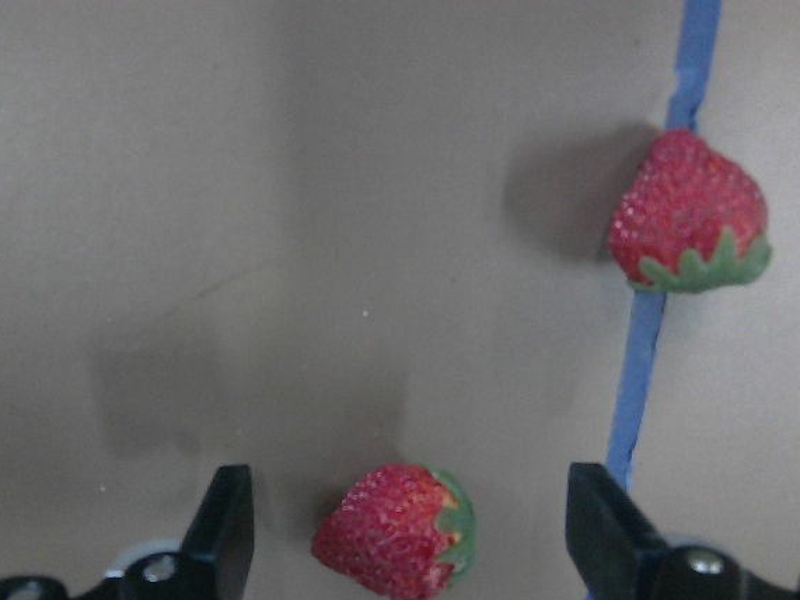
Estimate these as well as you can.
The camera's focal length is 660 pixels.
For the blue tape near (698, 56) to be centred across the width of the image, it must move to the left.
To come in line with the gripper, the strawberry near (690, 220) has to travel across the image to the left.
For the blue tape versus the strawberry near (690, 220) in the camera frame, the vertical direction is up.
